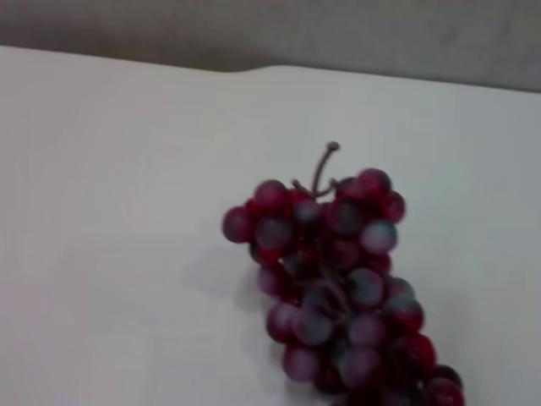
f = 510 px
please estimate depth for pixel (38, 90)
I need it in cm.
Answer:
43.1 cm.
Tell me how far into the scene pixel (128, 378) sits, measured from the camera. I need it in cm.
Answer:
25.2 cm.
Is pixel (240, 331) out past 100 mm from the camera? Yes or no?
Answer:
Yes.
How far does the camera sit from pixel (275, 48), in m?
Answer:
0.465 m.
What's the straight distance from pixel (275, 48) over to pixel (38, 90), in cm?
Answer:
20.6 cm.
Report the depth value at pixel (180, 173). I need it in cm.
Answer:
36.2 cm.
